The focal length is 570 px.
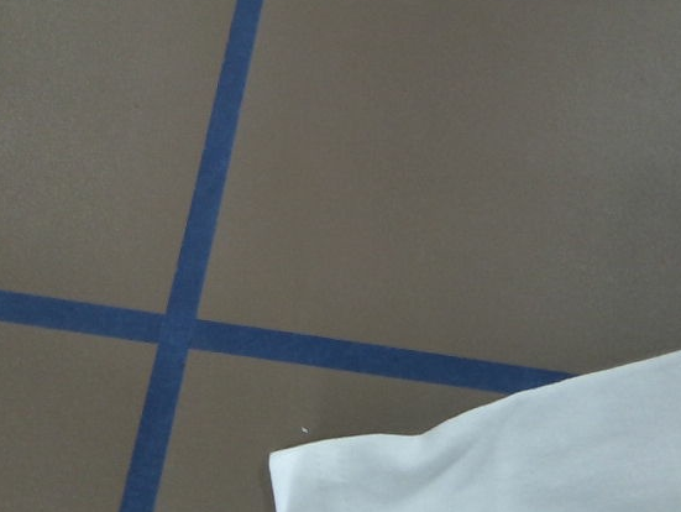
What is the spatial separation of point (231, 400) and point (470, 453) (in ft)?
0.257

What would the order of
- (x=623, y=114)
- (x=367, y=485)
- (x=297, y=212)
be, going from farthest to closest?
(x=623, y=114) > (x=297, y=212) > (x=367, y=485)

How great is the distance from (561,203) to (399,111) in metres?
0.069

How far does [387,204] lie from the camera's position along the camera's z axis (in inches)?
8.14

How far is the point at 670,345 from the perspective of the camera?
0.649 feet

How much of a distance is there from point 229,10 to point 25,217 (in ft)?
0.354

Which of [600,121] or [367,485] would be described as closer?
[367,485]

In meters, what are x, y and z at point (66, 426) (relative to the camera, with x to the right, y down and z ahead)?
(-0.085, 0.053, 0.179)

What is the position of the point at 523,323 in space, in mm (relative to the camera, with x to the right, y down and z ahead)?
(63, 23, 197)

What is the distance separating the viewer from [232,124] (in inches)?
8.35

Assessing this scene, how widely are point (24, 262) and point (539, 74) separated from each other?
201 millimetres

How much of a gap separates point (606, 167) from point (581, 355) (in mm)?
73

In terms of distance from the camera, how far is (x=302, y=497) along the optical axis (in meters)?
0.175

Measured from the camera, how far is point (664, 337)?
0.652 feet

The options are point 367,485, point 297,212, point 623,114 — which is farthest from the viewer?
point 623,114

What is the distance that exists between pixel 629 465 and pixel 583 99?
5.35 inches

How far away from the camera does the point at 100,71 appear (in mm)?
215

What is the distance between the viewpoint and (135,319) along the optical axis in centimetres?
18.9

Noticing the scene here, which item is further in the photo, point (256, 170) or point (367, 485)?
point (256, 170)

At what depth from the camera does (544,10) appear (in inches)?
9.31

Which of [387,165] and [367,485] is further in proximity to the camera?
[387,165]

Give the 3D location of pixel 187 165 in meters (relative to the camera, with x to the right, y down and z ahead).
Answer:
(-0.054, -0.032, 0.206)

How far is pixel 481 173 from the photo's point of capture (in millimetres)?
213
